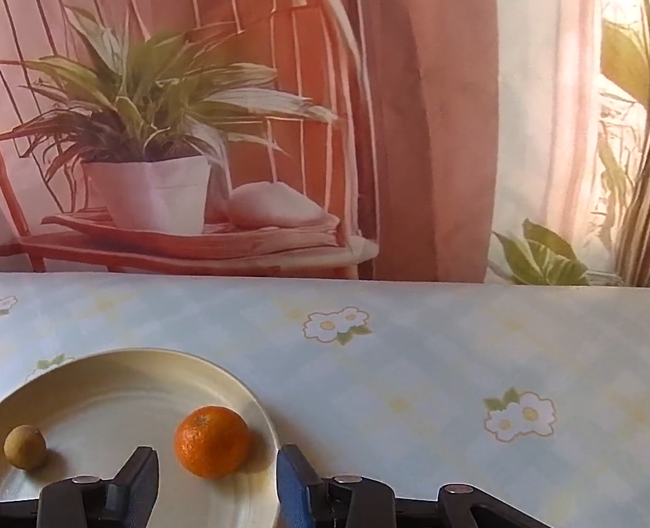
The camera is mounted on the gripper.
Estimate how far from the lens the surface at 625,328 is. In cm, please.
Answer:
Approx. 32.5 cm.
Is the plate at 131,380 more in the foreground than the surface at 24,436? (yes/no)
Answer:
No.
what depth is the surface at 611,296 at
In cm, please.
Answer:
Approx. 35.8 cm.
